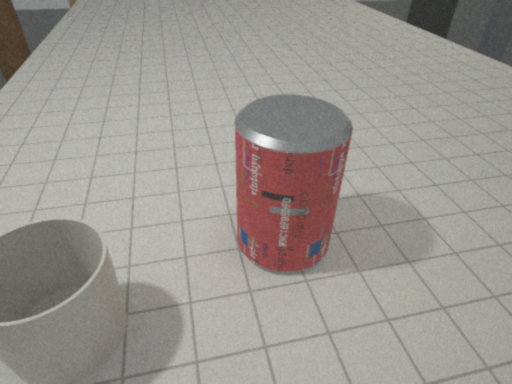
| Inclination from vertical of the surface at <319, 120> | 90 degrees |
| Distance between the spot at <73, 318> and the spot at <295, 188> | 13 centimetres |
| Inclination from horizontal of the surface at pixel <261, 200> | 90 degrees |
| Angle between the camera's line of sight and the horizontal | 38 degrees |
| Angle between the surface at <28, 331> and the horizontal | 90 degrees |
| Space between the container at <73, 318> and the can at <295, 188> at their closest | 9 centimetres |
